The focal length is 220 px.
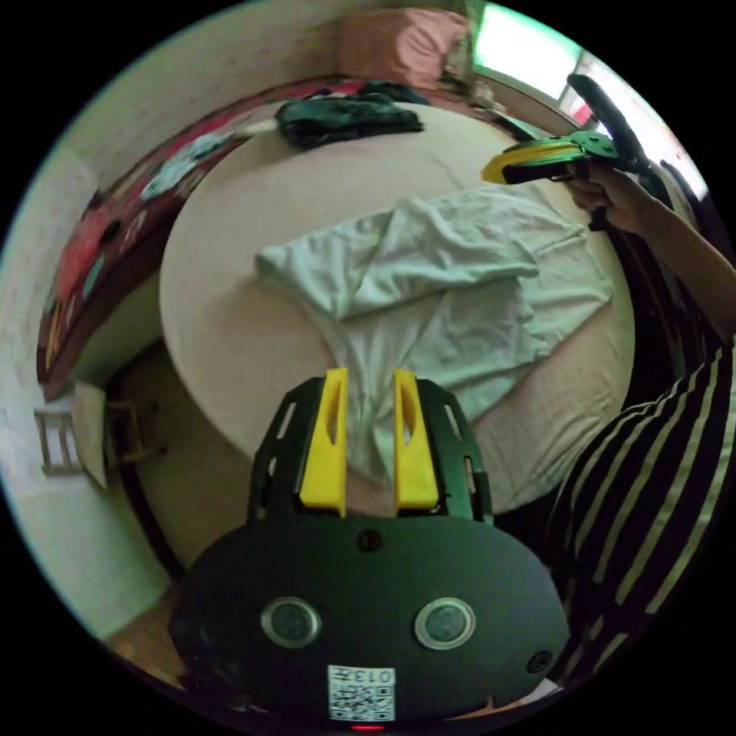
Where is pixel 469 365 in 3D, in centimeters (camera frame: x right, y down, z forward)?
(9.1, -0.9, 19.0)

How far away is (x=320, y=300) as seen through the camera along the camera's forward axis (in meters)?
0.195

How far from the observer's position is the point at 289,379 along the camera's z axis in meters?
0.191

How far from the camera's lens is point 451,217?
21.8 centimetres

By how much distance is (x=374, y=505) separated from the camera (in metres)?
0.178

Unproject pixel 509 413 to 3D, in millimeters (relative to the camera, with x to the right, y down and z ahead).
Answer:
(142, 40, 195)

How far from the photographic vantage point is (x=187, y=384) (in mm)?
189

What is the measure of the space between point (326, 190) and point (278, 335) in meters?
0.209

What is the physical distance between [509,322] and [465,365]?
7.5 cm

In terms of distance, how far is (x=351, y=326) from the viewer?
19.6 centimetres

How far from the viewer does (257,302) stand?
0.199m

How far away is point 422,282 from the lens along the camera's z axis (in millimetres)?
192

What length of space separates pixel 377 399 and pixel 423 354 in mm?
58

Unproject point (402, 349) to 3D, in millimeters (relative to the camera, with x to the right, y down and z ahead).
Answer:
(28, -23, 194)

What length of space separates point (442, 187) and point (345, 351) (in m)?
0.278

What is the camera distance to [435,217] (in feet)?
0.673

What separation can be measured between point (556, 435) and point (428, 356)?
193mm
